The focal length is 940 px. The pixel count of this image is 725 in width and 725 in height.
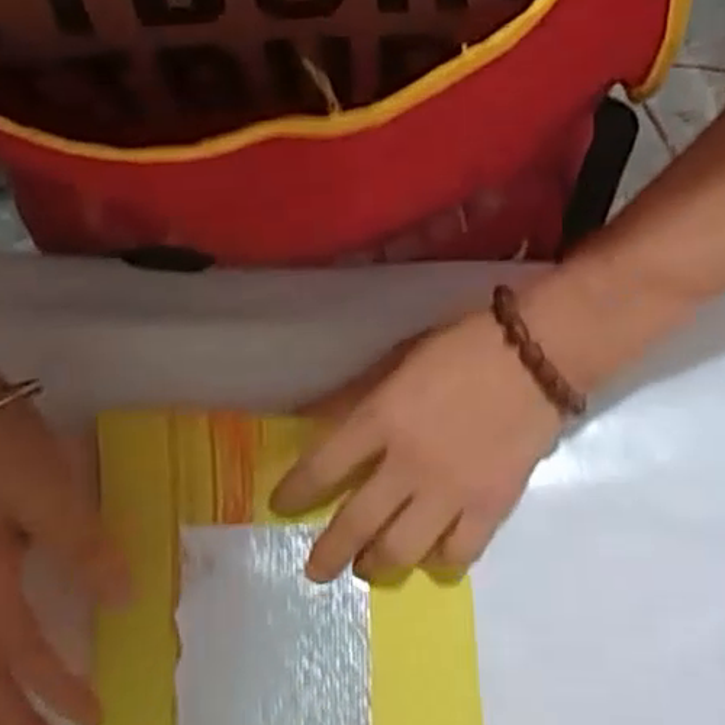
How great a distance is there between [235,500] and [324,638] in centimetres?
7.1

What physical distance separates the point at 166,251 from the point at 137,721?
19.9cm

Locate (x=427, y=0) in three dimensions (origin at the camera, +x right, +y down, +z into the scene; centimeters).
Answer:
(1.5, -8.2, 21.5)

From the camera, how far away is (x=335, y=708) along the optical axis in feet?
1.315

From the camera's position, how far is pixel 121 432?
0.410 m

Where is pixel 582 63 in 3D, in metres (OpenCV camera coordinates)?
(0.069, -0.094, 0.295)

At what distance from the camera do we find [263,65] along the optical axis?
0.775 ft

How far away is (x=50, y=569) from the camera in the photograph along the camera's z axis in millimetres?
357

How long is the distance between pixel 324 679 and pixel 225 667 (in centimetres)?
4.3

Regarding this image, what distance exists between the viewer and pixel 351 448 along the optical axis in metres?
0.378

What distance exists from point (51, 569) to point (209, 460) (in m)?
0.085

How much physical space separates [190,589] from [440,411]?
5.50 inches

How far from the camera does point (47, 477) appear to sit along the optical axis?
0.362 meters

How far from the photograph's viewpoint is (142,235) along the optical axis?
396 millimetres

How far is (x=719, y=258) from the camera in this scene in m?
0.343

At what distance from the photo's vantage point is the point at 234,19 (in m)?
0.217

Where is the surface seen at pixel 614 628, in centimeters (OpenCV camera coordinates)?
(12.3, 13.0, 46.0)
